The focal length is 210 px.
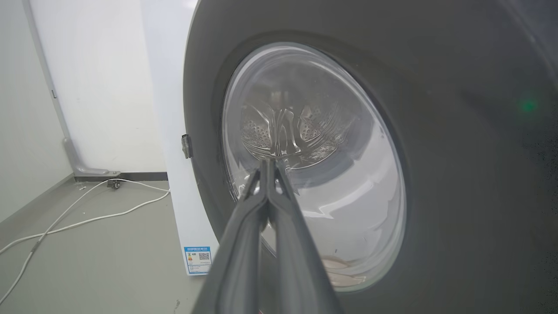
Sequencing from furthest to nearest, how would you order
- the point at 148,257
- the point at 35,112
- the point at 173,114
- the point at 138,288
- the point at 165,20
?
the point at 35,112, the point at 148,257, the point at 138,288, the point at 173,114, the point at 165,20

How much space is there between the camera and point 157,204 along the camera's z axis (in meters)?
0.955

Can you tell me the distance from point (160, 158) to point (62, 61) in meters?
0.560

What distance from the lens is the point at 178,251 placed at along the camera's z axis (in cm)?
73.1

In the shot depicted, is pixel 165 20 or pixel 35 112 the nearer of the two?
pixel 165 20

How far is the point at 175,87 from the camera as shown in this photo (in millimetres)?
407

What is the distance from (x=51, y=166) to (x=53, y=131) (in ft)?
0.518

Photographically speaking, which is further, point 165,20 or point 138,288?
point 138,288

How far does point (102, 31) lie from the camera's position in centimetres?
82.5

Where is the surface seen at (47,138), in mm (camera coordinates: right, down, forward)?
(-991, -58, 884)

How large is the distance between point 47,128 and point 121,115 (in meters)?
0.298

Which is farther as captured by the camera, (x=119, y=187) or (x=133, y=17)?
(x=119, y=187)

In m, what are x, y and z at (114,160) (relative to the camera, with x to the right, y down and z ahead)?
(-0.810, 0.045, 1.059)

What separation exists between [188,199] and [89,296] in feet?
1.447

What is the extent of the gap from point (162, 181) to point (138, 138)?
24.6 cm

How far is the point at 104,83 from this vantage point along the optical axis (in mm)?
908

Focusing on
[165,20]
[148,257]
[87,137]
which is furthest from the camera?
[87,137]

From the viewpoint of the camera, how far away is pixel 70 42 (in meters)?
0.829

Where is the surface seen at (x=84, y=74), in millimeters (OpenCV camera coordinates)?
(-820, -329, 883)

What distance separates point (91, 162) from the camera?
3.439 feet

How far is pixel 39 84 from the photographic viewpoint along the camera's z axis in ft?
2.721

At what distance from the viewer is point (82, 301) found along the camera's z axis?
56.5 centimetres

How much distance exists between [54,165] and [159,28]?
100.9 centimetres
